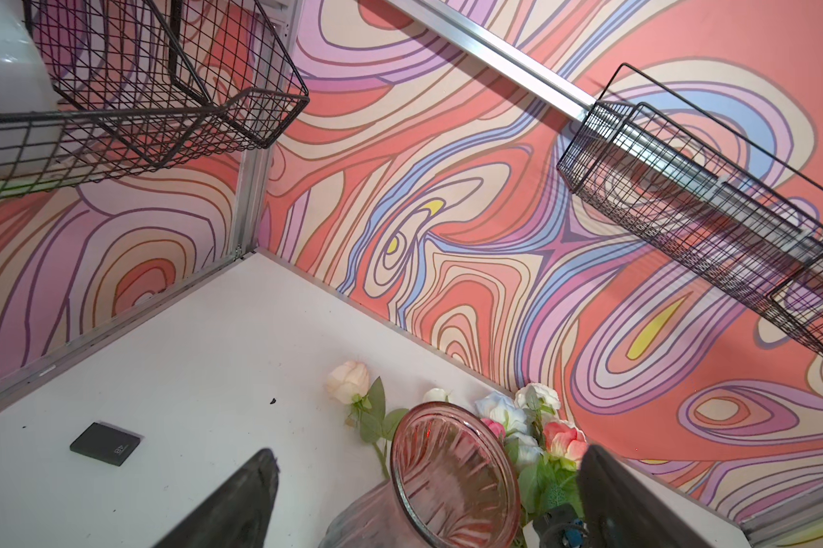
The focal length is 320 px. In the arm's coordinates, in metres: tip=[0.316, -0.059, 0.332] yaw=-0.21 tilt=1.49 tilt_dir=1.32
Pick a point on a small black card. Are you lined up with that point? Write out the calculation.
Small black card: at (104, 444)
Where the gripper would land if lowered straight down: below the picture
Offset right in the picture ≈ -0.180 m
Offset up in the picture ≈ 0.141 m
Picture right, in the arm's axes = (cos(yaw), sin(yaw)) = (cos(-0.21), sin(-0.21)) = (0.978, -0.208)
Picture up, in the arm's axes = (-sin(yaw), cos(yaw)) = (0.208, 0.978)
Move = offset right · picture right + offset up · picture up = -0.180 · (0.978, -0.208) + 0.141 · (0.208, 0.978) = (-0.147, 0.175) m
Target = tip + move = (0.316, -0.059) + (-0.147, 0.175) = (0.169, 0.116) m
Length of the move = √((-0.147)² + 0.175²) = 0.229 m
Lined up (within 0.02 m)? 0.229 ≥ 0.02, so no
